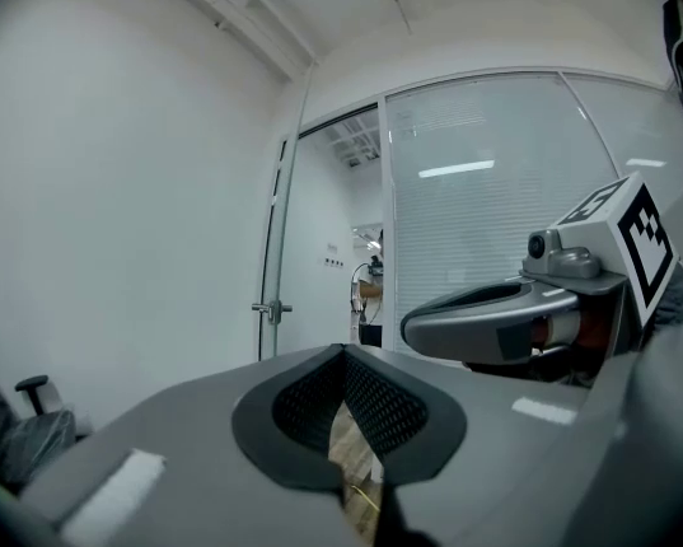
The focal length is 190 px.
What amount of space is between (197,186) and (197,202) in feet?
0.356

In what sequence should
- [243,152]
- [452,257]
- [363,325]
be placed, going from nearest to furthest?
[452,257]
[363,325]
[243,152]

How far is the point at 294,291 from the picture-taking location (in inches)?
44.50

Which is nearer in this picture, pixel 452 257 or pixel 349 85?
pixel 452 257

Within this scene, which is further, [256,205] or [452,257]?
[256,205]

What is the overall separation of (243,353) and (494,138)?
190.5 centimetres

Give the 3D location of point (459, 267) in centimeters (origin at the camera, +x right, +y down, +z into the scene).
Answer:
(47.4, -1.7, 70.1)

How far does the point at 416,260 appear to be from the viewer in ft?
2.576

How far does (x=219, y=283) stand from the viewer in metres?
1.090

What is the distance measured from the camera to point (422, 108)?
2.567 ft

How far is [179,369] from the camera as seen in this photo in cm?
85.3

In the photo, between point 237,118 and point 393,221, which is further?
point 237,118

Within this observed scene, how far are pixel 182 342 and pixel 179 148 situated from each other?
115.0 centimetres

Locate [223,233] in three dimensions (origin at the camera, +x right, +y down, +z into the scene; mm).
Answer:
(-768, -250, 1109)

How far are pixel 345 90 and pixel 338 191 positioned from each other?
847 mm

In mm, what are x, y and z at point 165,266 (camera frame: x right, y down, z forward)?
(-942, -19, 818)

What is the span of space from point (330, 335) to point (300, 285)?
0.333 meters

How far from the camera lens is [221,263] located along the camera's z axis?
110.5 cm

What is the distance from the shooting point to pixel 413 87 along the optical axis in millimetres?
794

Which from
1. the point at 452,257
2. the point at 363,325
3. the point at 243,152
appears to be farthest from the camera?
the point at 243,152

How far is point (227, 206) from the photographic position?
3.682ft

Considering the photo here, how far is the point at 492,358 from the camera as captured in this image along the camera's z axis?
0.085m

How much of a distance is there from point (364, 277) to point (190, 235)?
1.014 m
